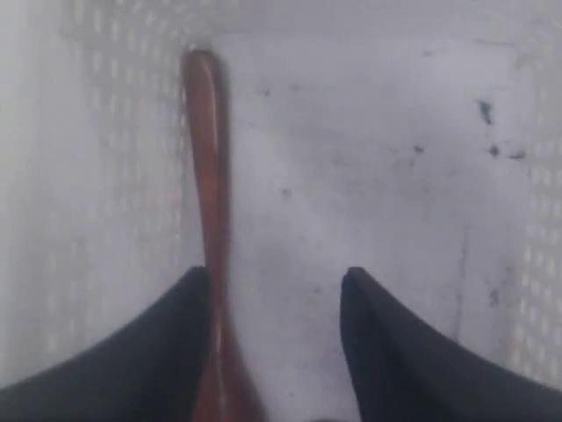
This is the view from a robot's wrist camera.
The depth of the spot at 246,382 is 192 mm.
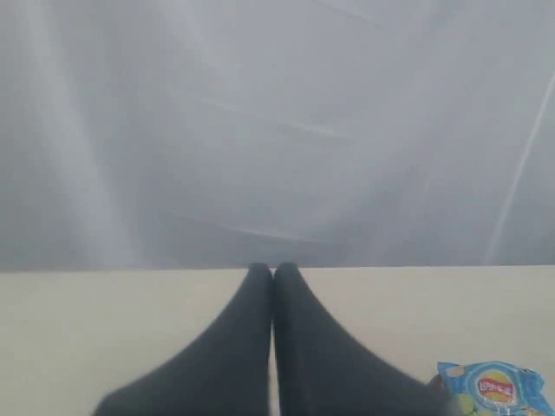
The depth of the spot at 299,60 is 782 mm.
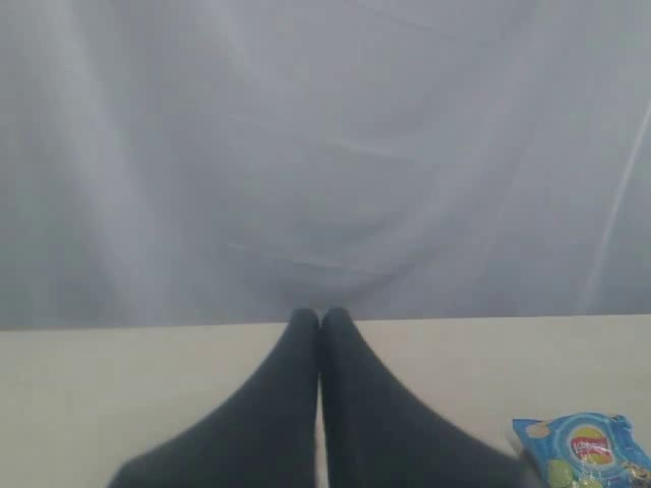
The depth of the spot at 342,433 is 64 mm.
